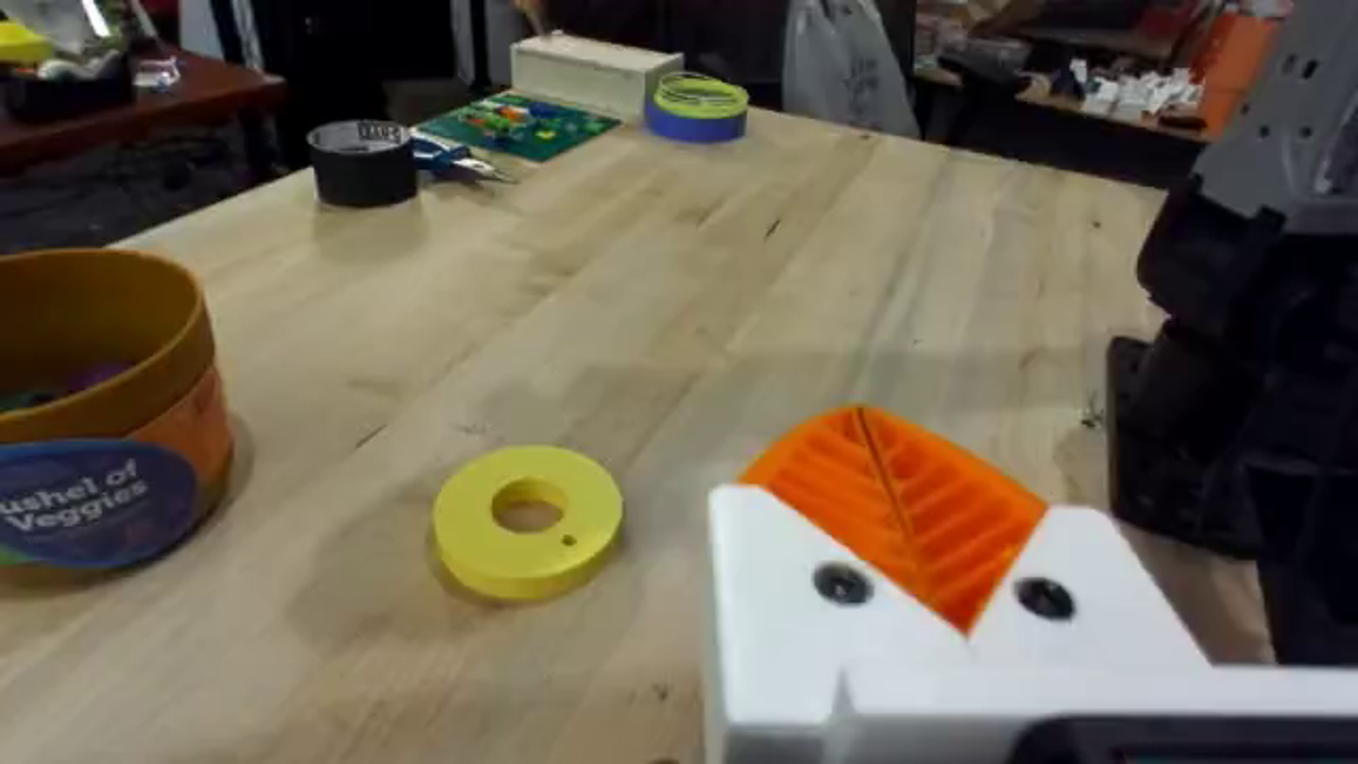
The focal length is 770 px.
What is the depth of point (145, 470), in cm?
31.6
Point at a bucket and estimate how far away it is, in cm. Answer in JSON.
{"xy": [115, 431], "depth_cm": 29.9}
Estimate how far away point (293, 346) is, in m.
0.489
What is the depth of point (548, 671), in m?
0.316
